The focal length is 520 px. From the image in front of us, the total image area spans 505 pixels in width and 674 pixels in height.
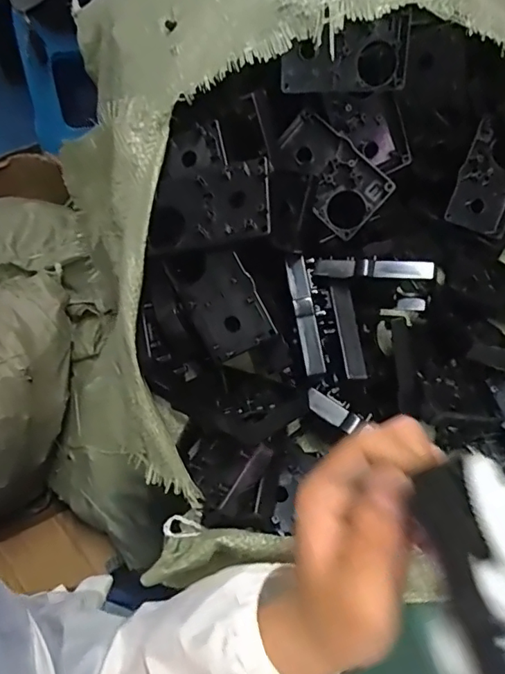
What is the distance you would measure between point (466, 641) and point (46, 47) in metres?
1.756

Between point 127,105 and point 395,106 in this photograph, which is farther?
point 395,106

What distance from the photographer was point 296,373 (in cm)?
40.0

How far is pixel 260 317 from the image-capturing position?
15.27 inches

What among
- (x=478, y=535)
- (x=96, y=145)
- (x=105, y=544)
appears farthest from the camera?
(x=105, y=544)

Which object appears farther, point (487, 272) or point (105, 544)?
point (105, 544)

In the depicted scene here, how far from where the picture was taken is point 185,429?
455 millimetres

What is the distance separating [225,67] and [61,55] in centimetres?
130.7

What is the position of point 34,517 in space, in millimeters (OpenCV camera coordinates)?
(-420, 346, 990)

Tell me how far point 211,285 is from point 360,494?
0.206 m

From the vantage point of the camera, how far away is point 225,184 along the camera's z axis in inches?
14.97

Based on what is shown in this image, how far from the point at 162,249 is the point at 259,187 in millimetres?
88

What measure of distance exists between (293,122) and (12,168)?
984mm

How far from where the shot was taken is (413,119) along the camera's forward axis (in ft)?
1.535

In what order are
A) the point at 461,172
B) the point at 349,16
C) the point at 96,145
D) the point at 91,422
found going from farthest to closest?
the point at 91,422 > the point at 461,172 > the point at 96,145 > the point at 349,16

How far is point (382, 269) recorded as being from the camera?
41.5 cm

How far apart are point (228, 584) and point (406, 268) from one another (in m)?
0.265

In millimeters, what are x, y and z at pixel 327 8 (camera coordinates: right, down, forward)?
(56, -248, 390)

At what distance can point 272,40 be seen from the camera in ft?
1.296

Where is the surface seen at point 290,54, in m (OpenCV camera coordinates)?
(0.030, -0.221, 0.404)

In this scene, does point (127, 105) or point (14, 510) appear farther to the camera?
point (14, 510)

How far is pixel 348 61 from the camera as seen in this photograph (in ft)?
1.393

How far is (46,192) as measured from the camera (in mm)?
1212
